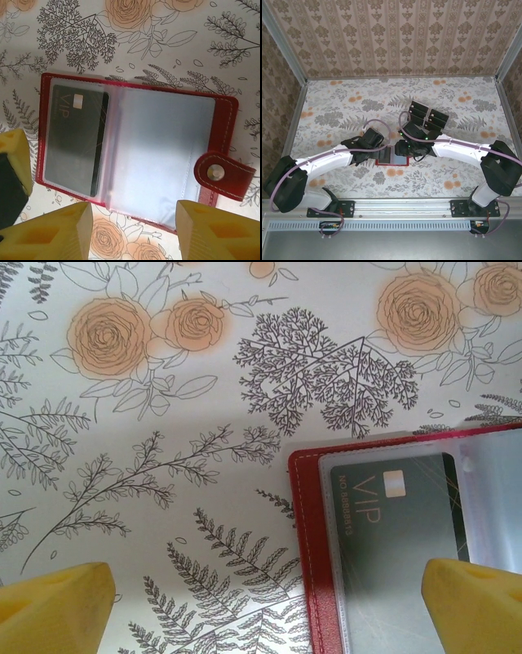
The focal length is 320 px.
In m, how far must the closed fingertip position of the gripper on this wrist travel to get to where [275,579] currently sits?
0.05

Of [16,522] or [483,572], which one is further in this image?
[16,522]

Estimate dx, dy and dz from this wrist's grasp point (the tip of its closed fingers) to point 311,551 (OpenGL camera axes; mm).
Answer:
(19, -5, -41)

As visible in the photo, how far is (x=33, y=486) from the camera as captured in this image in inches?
5.69

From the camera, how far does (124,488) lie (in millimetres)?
144

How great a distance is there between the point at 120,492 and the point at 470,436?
161 mm

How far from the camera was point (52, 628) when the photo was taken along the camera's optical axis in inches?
2.69

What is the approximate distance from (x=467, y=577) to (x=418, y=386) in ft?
0.32

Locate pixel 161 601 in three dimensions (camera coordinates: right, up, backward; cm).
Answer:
(-4.5, -6.4, -14.0)

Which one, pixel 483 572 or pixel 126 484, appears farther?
pixel 126 484

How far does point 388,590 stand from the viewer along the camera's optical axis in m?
0.13

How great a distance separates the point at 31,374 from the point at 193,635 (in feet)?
0.47

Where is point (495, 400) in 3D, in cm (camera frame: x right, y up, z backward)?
(10.8, 2.7, -14.6)

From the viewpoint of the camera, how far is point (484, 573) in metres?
0.08

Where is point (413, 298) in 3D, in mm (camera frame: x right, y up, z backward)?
(72, 76, -150)

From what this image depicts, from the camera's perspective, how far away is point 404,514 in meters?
0.13

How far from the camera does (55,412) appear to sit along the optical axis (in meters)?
0.15

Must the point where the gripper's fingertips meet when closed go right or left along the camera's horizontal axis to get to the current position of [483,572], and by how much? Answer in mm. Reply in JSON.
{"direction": "right", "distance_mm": 53}

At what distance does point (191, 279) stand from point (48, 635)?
15.0 cm

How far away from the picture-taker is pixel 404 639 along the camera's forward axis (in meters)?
0.13

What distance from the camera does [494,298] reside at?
0.15 m

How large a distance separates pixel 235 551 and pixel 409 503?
78 mm

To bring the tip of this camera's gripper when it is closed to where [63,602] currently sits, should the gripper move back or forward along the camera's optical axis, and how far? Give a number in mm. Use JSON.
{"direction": "back", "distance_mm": 21}

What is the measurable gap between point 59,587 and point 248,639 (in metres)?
0.09

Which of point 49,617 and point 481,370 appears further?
point 481,370
